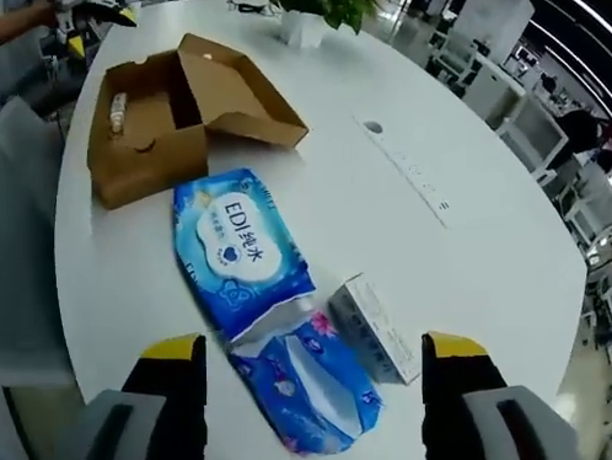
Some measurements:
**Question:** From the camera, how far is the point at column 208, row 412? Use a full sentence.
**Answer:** From where the picture was taken, the point at column 208, row 412 is about 19.8 centimeters away.

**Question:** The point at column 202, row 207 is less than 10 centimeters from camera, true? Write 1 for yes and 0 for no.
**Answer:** 0

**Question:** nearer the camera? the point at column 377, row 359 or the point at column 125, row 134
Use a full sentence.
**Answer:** Out of the point at column 377, row 359 and the point at column 125, row 134, closest to the camera is the point at column 377, row 359.

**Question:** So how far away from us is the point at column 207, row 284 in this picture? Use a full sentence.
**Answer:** From the lens, the point at column 207, row 284 is about 23.4 centimeters away.

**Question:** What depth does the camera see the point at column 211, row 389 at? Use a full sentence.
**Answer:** The image puts the point at column 211, row 389 at a depth of 21.3 centimeters.

